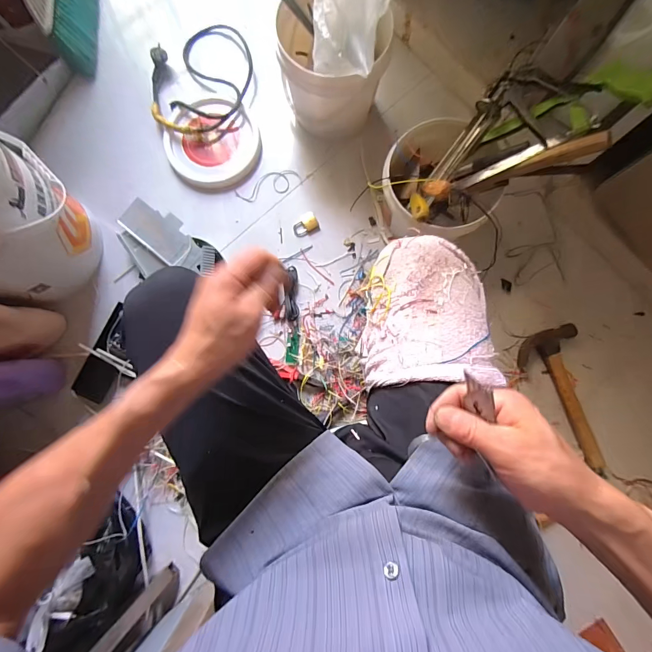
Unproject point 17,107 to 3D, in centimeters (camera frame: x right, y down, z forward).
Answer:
(-67.5, -47.7, 78.2)

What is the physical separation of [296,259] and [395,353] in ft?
1.461

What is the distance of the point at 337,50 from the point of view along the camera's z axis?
625mm

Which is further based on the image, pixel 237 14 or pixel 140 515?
pixel 237 14

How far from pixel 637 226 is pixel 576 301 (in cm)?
17.9

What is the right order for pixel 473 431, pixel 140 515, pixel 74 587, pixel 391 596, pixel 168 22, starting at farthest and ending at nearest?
pixel 168 22, pixel 140 515, pixel 74 587, pixel 473 431, pixel 391 596

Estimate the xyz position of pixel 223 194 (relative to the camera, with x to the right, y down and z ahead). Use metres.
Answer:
(-0.244, -0.314, 0.853)

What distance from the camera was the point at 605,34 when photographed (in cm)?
60.1

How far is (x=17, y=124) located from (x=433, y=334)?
0.974 meters

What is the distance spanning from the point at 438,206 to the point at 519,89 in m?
0.257

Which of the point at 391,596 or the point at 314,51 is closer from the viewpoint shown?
the point at 391,596

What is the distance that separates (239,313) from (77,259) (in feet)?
2.263

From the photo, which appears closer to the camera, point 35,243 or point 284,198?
point 35,243

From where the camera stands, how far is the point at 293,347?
31.48 inches

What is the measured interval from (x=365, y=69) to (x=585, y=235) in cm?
58.7

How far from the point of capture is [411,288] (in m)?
0.471

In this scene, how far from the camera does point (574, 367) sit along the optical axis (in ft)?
2.642

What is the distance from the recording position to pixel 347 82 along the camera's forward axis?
704 millimetres

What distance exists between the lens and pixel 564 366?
0.768 metres

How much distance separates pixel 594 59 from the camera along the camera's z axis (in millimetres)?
618

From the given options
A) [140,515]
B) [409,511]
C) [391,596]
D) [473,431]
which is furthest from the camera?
[140,515]

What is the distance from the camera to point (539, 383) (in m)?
0.781

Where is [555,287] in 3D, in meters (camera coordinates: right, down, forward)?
(0.517, -0.087, 0.807)
